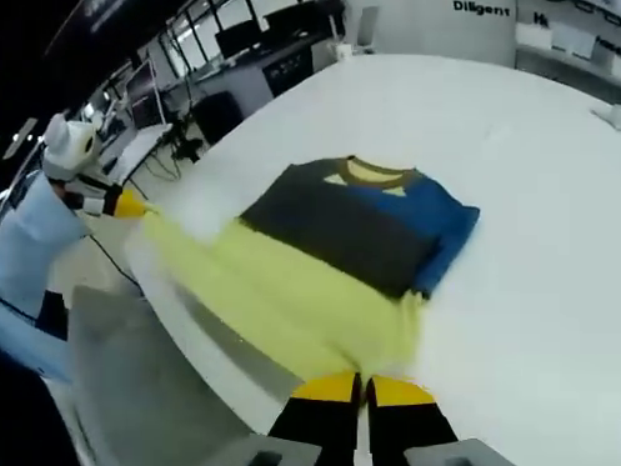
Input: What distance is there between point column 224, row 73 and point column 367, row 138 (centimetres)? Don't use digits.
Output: Two hundred thirty-two centimetres
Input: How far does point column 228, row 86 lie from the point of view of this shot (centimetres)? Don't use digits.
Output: Two hundred twenty-five centimetres
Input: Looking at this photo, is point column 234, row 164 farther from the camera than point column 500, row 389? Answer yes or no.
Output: Yes
